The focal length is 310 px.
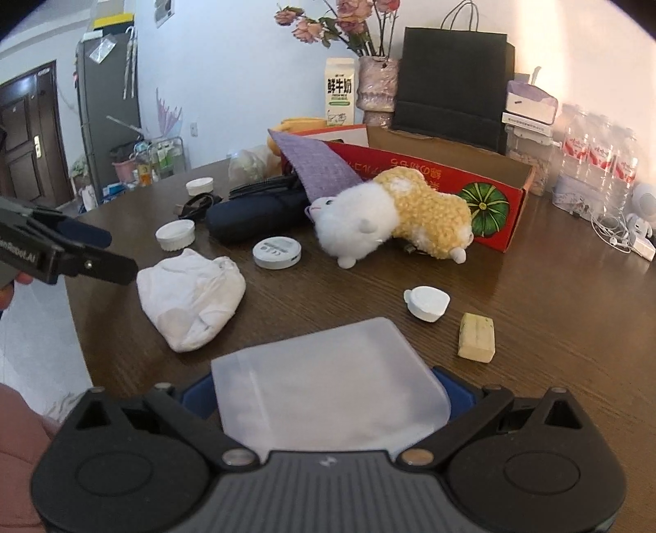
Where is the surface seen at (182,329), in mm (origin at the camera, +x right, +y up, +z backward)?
(-95, -21, -180)

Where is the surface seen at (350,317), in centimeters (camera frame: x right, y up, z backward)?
(1.4, -1.4, -20.5)

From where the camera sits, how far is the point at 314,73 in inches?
32.49

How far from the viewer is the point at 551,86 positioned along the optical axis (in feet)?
1.364

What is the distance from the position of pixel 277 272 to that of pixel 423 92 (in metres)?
0.592

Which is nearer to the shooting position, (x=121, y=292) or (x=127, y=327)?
(x=127, y=327)

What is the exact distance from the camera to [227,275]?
0.698ft

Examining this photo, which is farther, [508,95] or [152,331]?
[508,95]

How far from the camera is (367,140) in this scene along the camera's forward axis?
0.547m

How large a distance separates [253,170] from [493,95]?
492mm

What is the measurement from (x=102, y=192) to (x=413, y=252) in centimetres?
293.6

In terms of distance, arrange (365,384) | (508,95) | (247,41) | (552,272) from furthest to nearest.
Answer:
(247,41) → (508,95) → (552,272) → (365,384)

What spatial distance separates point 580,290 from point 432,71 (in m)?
0.561

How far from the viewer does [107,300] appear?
0.215 meters

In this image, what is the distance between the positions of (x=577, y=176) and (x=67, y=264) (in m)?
0.788

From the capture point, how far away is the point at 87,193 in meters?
2.107

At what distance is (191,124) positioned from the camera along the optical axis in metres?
1.472

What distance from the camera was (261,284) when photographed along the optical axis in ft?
0.764

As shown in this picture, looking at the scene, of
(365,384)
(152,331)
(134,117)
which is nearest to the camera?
(365,384)

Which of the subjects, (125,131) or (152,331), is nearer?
(152,331)

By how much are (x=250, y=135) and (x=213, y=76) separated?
456mm

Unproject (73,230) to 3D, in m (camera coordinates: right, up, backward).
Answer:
(-0.234, 0.060, -0.201)

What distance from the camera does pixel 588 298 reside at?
0.226 meters
